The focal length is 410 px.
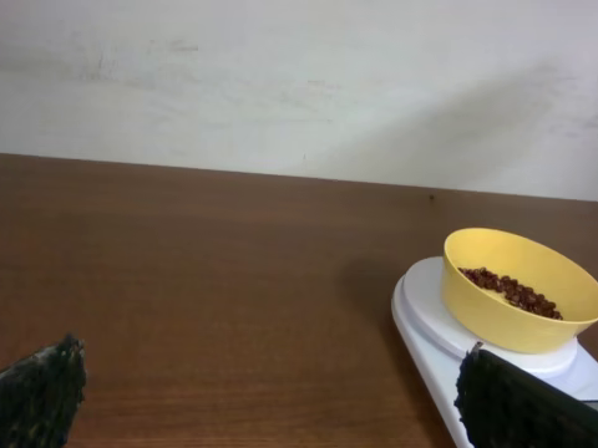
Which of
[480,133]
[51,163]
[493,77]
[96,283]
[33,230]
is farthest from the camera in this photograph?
[480,133]

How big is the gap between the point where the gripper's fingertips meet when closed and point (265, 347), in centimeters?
23.9

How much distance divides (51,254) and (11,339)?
11.0 cm

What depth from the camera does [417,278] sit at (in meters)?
0.376

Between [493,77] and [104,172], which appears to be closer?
[104,172]

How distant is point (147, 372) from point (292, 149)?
41.0 cm

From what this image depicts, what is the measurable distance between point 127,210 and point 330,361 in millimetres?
298

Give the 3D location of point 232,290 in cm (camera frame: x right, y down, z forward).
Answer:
(-6.3, 6.3, 37.8)

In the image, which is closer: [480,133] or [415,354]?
[415,354]

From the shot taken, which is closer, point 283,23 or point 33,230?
point 33,230

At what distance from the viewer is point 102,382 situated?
0.270 m

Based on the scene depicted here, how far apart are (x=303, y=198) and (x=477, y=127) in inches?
11.92

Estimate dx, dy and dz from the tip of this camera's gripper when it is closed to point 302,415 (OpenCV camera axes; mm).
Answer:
(8, 97, 182)

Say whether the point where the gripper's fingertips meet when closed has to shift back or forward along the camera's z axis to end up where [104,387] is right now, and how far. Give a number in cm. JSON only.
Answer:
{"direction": "forward", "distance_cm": 17.2}

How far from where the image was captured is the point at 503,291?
37.0cm

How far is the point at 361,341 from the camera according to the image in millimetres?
347

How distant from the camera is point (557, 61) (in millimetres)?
607

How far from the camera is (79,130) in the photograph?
55.4 cm

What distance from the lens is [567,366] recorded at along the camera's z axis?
0.316 metres

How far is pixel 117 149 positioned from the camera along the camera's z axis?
1.889ft

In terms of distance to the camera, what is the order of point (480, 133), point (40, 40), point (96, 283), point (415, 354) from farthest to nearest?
point (480, 133) → point (40, 40) → point (96, 283) → point (415, 354)

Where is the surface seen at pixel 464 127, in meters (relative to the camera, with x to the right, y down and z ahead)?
(0.255, -0.150, 0.639)

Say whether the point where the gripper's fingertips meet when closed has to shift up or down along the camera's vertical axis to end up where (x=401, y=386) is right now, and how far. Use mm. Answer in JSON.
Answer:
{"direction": "down", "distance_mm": 91}

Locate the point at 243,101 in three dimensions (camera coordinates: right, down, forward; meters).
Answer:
(-0.079, -0.173, 0.569)

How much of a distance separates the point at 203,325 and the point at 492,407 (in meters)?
0.277

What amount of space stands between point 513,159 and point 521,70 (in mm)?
144

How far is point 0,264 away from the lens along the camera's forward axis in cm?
35.4
